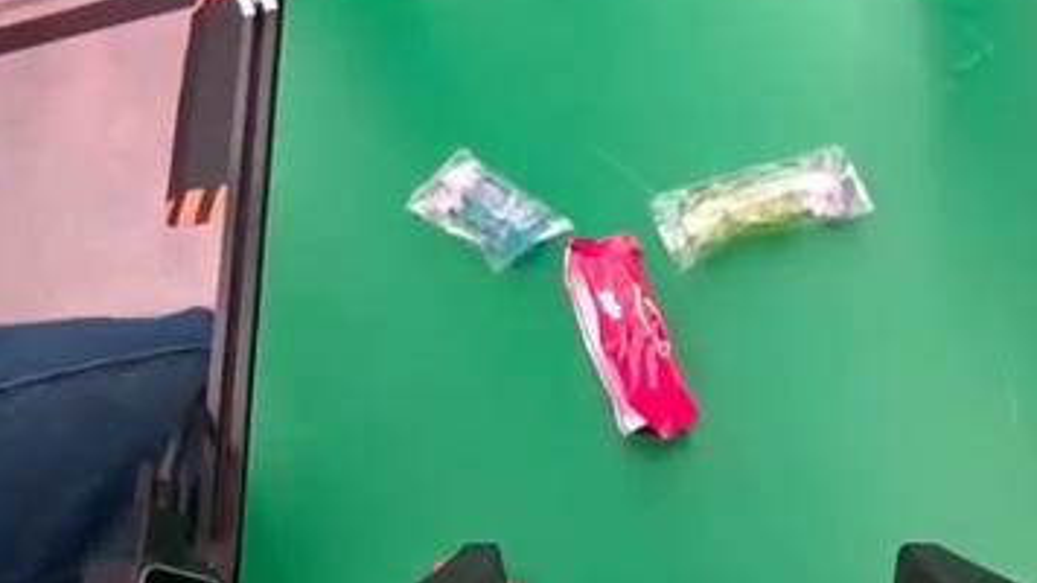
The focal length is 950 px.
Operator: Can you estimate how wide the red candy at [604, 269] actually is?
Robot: 1.1 in
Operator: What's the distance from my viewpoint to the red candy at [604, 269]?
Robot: 14.2 in
